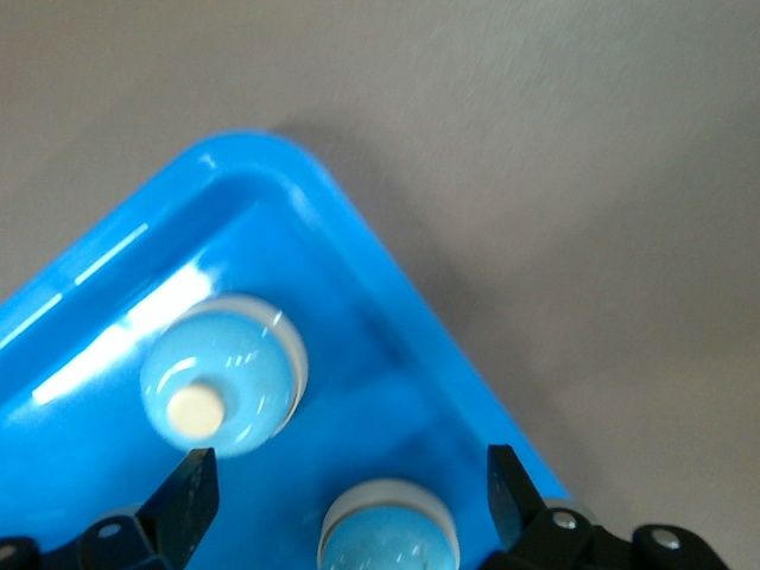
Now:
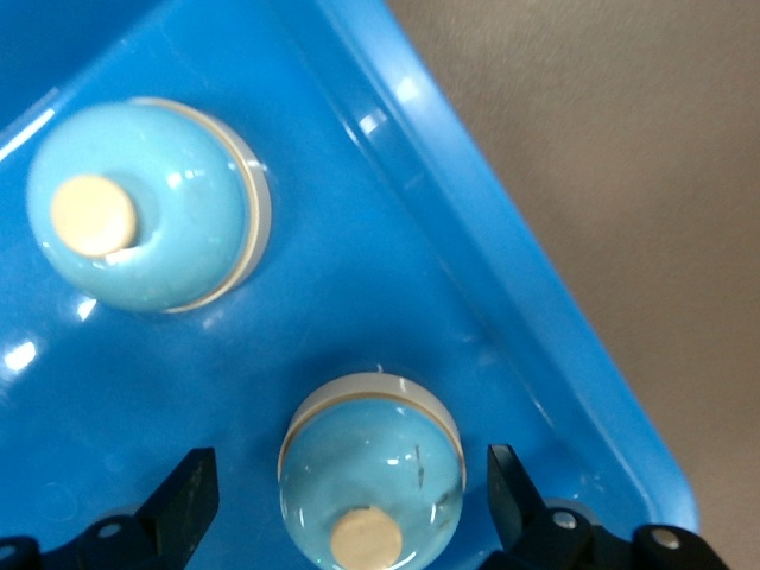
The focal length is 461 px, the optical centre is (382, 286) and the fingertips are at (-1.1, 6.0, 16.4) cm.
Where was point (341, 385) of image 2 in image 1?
[364, 492]
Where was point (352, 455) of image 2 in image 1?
[374, 553]
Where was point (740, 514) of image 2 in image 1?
out of view
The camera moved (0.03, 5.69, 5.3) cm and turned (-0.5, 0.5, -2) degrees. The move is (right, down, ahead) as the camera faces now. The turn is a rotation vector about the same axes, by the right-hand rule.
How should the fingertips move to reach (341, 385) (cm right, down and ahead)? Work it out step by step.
Same point in image 1: (364, 492)
Lens distortion: small
Without the rotation = (364, 492) rotated by (0.5, -0.5, 2) degrees = (353, 486)
Shift in y = 486 - 385 = 101 px
Pixels from centre = 486 - 286 = 200 px
Depth = (focal length * move down - pixels from centre * move ahead) / shift = (461 * 5.69 - 200 * 5.3) / 101 = (2623.09 - 1060) / 101 = 1563.09 / 101 = 15.5 cm
Right of the camera = (x - centre x) * depth / focal length = (341 - 382) * 15.5 / 461 = -1.4 cm
Down from the camera = (y - centre y) * depth / focal length = (385 - 286) * 15.5 / 461 = 3.3 cm
Offset = (right, down, depth) - fingertips = (-1.4, 3.3, 15.5) - (-1.1, 6.0, 16.4) = (-0.3, -2.7, -0.9) cm
Between the fingers? no
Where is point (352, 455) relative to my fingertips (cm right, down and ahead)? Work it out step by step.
Same point in image 1: (374, 553)
Lens distortion: small
Without the rotation = (374, 553) rotated by (0.5, -0.5, 2) degrees = (361, 547)
Shift in y = 547 - 455 = 92 px
Pixels from centre = 547 - 286 = 261 px
Depth = (focal length * move down - pixels from centre * move ahead) / shift = (461 * 5.69 - 261 * 5.3) / 92 = (2623.09 - 1383.3) / 92 = 1239.79 / 92 = 13.5 cm
Right of the camera = (x - centre x) * depth / focal length = (352 - 382) * 13.5 / 461 = -0.9 cm
Down from the camera = (y - centre y) * depth / focal length = (455 - 286) * 13.5 / 461 = 4.9 cm
Offset = (right, down, depth) - fingertips = (-0.9, 4.9, 13.5) - (-1.1, 6.0, 16.4) = (0.2, -1.1, -2.9) cm
Between the fingers? maybe
